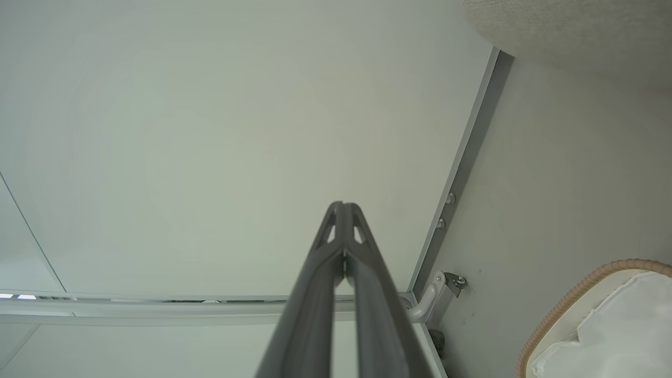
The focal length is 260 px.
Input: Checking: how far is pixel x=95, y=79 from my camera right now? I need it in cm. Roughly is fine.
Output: 53 cm, roughly.
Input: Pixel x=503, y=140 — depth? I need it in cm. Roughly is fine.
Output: Roughly 65 cm from the viewpoint.
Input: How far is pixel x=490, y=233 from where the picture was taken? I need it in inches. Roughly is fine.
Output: Roughly 27 in.
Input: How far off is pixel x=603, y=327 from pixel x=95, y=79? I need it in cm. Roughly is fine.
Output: 99 cm
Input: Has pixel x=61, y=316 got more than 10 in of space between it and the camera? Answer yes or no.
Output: yes
